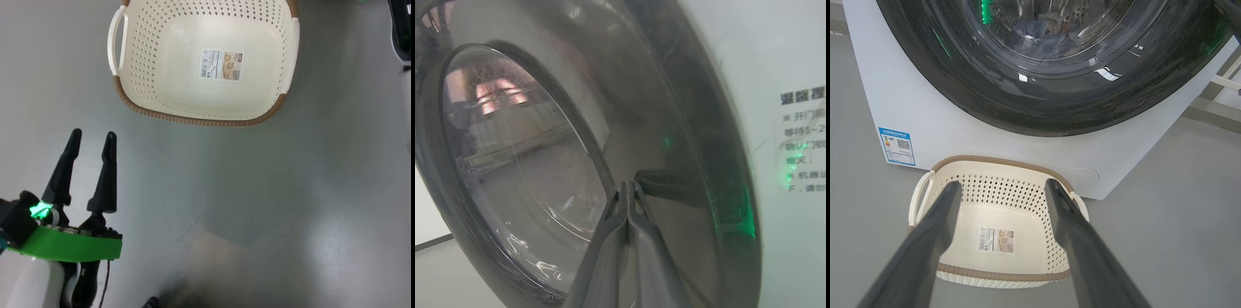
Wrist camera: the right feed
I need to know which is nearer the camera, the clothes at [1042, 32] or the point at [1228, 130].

the clothes at [1042, 32]

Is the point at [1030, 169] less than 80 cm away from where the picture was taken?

yes

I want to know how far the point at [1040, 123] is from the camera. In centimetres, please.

35.6 cm

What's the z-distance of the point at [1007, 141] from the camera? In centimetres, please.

43.4 cm

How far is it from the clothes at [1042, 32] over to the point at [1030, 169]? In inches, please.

10.1 in

